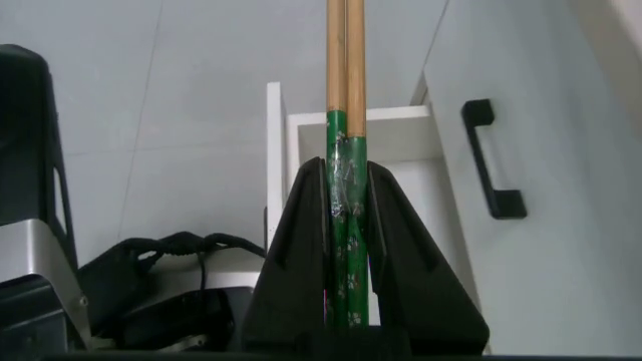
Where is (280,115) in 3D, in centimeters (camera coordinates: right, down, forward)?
(-5.1, -8.2, 42.9)

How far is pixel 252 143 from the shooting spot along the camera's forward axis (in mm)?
1056

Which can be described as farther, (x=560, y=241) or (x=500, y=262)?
(x=500, y=262)

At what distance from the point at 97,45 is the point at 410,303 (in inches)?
63.94

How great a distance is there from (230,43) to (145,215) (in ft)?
2.255

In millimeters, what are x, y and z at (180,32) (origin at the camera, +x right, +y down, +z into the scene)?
(-547, -573, 1285)

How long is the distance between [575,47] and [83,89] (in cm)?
148.0

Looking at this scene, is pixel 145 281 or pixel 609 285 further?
pixel 145 281

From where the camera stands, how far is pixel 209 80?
117.4 cm

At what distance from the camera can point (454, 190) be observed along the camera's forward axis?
36.6cm

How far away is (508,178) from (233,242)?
0.628 metres

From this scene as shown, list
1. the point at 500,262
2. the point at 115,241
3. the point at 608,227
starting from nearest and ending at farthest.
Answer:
the point at 608,227, the point at 500,262, the point at 115,241

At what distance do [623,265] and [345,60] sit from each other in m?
0.169

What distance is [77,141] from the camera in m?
1.132

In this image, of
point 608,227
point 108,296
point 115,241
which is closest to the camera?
point 608,227

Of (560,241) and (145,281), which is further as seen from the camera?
(145,281)

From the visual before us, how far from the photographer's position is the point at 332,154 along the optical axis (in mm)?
113

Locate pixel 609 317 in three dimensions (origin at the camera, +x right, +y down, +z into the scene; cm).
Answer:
(15.2, 7.3, 17.4)

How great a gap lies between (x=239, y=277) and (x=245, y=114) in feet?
1.920

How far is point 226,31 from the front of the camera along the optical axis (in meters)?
1.260

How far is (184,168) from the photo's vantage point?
104.6cm

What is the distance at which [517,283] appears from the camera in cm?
25.6

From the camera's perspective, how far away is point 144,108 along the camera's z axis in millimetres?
1156
